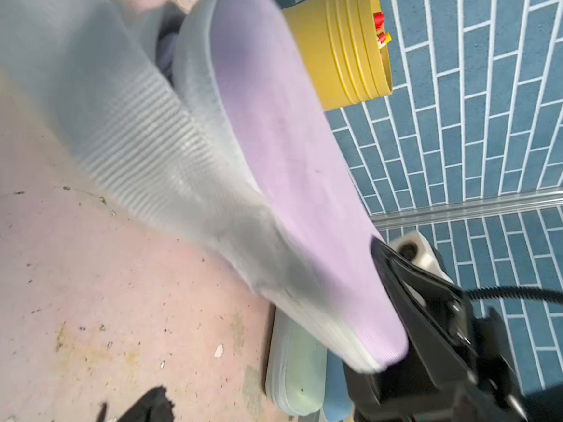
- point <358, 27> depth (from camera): 29.0cm.
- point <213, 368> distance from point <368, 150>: 53.4cm.
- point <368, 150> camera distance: 68.4cm.
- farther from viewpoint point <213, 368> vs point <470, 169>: Point <470, 169>.
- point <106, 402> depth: 19.4cm.
